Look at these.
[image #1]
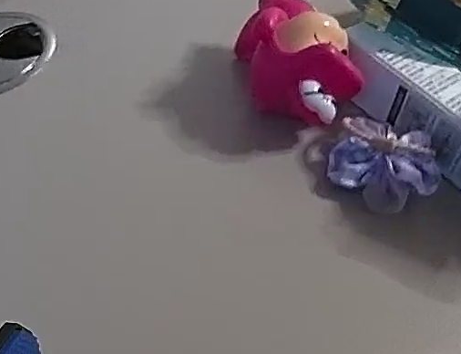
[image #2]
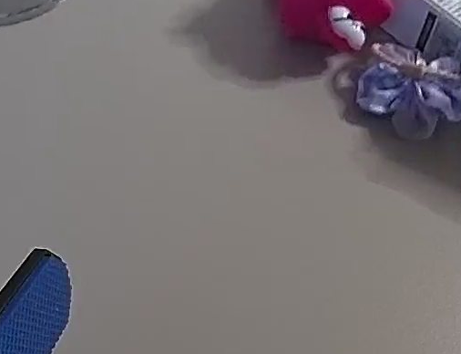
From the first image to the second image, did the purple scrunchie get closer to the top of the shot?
yes

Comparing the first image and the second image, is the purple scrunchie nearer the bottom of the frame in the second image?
no

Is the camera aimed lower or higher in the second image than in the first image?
lower

